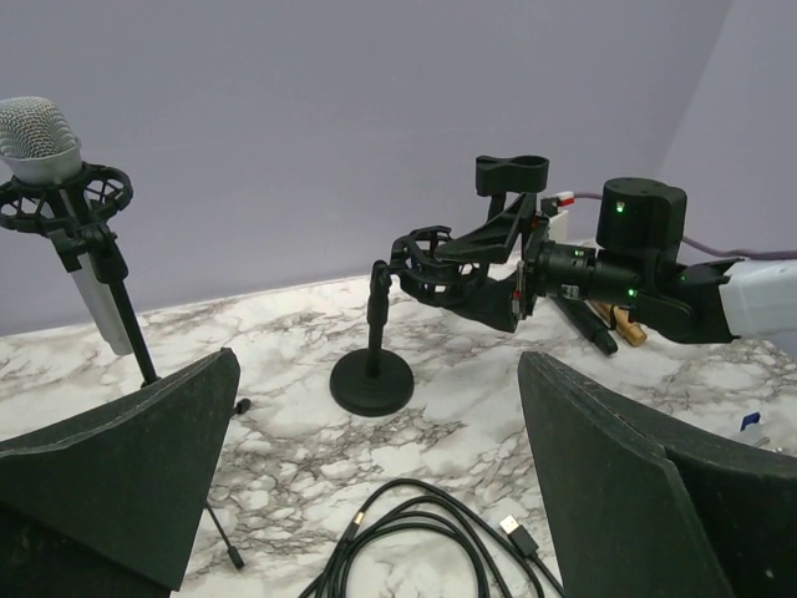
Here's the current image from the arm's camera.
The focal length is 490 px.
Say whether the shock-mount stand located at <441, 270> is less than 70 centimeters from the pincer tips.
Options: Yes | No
Yes
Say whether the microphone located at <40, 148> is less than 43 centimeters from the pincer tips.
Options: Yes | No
Yes
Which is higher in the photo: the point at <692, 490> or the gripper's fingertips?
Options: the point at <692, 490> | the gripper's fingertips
the gripper's fingertips
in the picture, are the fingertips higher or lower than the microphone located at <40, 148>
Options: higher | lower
lower
